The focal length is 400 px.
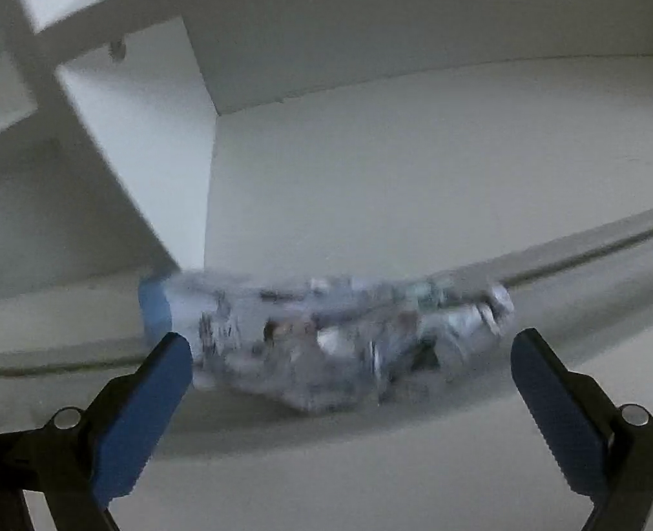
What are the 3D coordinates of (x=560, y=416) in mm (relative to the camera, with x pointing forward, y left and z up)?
(74, -52, -36)

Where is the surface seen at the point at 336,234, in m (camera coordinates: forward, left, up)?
(0.173, -0.004, 0.014)

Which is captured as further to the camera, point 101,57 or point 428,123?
point 428,123

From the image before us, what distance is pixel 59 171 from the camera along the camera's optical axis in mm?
129

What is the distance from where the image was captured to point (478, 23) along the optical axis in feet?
0.750

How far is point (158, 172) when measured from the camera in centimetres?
15.5

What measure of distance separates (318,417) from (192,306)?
57mm

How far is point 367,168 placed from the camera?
0.637ft

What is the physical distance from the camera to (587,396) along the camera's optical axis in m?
0.070

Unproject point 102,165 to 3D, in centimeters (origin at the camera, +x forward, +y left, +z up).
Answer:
(11.6, 7.6, 3.2)

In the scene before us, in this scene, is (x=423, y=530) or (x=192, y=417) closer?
(x=423, y=530)

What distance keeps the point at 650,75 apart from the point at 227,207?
334mm

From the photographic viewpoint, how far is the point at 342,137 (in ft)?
0.694

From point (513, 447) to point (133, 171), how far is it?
0.542 ft

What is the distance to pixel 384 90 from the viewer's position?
0.234m

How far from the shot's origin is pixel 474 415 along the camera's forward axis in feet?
0.397

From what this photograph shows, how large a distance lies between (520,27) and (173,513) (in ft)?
1.160

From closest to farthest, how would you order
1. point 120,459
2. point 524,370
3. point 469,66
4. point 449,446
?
1. point 120,459
2. point 524,370
3. point 449,446
4. point 469,66

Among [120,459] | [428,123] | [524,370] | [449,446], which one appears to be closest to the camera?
[120,459]

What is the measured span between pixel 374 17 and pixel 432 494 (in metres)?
0.261

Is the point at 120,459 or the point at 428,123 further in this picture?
the point at 428,123

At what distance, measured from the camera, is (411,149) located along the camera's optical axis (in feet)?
0.648

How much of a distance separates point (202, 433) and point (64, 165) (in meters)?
0.114
